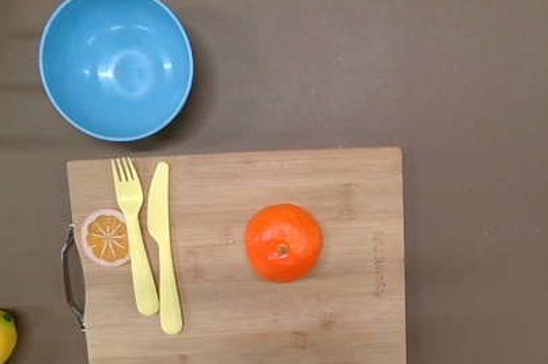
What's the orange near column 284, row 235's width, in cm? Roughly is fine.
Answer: It's about 7 centimeters across.
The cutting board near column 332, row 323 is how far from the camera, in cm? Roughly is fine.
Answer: 55 centimeters.
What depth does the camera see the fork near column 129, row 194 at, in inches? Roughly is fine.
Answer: Close to 20 inches.
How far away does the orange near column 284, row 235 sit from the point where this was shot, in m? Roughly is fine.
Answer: 0.48 meters, roughly.
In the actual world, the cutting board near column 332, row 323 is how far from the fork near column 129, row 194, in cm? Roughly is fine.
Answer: 24 centimeters
